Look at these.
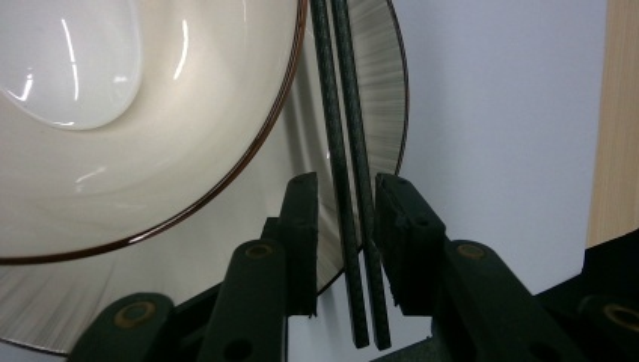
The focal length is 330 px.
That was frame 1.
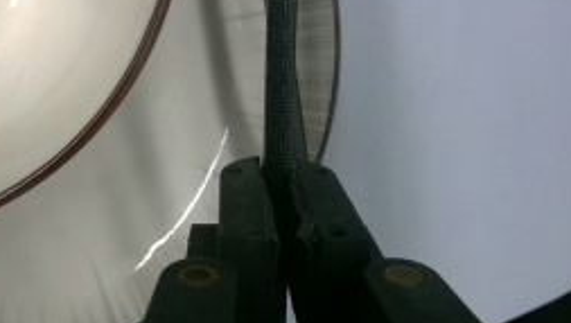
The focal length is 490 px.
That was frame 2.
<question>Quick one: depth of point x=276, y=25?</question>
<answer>0.083 m.</answer>
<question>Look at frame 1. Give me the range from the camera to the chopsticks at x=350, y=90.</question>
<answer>0.088 m.</answer>
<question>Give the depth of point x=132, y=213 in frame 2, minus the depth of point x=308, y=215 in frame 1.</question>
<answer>0.069 m.</answer>
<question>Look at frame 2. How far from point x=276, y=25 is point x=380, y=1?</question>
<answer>0.102 m.</answer>
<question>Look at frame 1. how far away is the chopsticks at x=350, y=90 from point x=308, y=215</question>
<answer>0.035 m.</answer>
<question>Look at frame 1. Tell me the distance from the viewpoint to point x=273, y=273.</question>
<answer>0.063 m.</answer>
